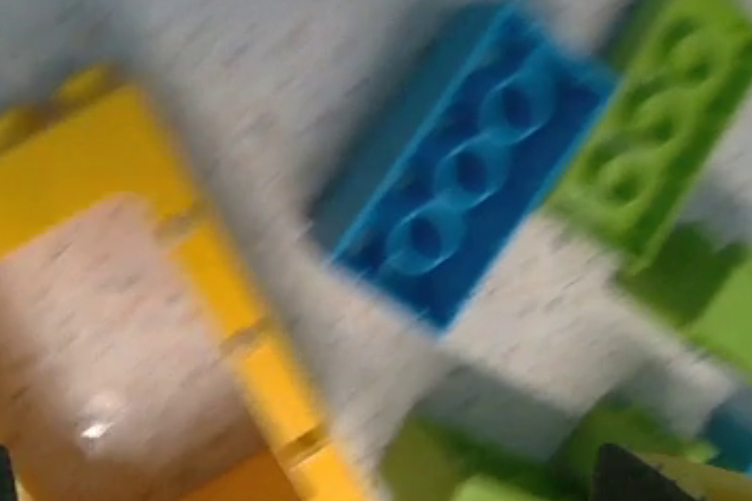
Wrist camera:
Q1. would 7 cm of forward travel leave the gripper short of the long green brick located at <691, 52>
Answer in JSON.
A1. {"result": true}

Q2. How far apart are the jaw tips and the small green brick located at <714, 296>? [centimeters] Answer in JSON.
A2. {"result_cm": 12.3}

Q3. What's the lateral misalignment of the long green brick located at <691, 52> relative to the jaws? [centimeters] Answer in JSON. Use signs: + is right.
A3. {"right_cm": 8.9}

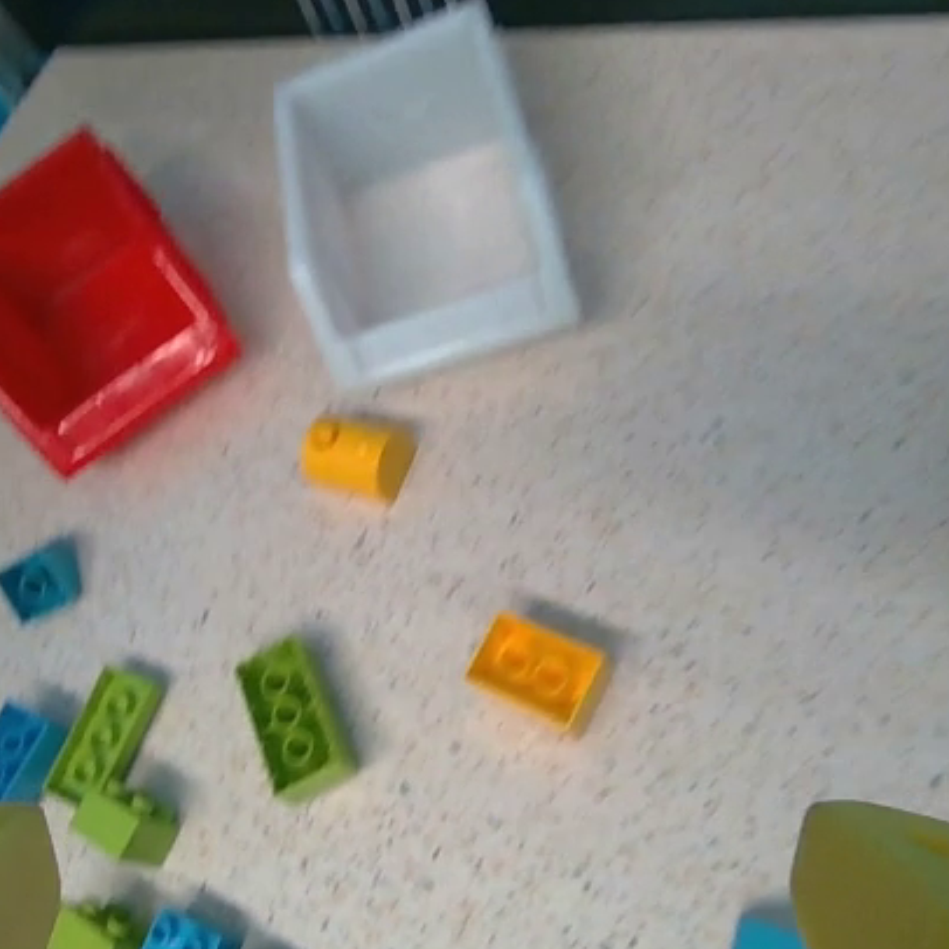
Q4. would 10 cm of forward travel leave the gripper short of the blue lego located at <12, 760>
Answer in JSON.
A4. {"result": true}

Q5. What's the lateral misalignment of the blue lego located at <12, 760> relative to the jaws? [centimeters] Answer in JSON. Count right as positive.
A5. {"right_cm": -18.7}

